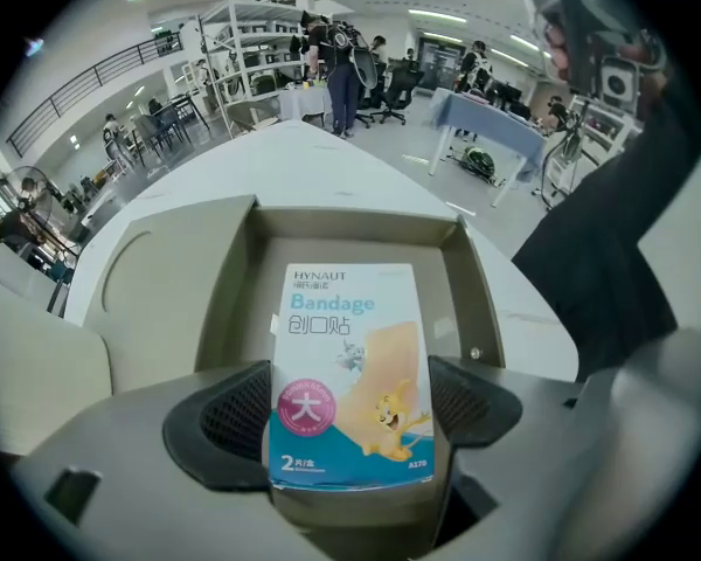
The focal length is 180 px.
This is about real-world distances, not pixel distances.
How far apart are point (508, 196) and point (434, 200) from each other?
2.26m

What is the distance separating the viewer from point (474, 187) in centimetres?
148.4

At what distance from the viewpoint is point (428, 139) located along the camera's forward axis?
6.634 ft

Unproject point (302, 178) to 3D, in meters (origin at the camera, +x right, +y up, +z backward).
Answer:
(-0.068, 0.142, -0.220)

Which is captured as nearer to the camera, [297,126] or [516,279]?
[516,279]

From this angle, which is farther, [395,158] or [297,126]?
[395,158]

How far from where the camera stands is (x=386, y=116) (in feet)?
7.64

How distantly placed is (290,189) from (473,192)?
6.461 feet

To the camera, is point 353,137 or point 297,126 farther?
point 353,137

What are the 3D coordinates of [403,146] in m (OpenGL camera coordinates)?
(0.668, 1.707, -1.864)

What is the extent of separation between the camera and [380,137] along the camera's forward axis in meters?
2.00

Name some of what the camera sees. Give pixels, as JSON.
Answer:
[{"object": "open container", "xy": [213, 292]}, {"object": "small package", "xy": [349, 347]}]

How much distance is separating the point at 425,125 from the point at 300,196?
3678 mm

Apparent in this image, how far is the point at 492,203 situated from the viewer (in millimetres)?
1360

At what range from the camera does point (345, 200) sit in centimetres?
19.6

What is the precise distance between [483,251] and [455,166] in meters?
2.27

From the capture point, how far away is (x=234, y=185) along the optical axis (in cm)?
22.3

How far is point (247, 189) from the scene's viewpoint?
8.44 inches
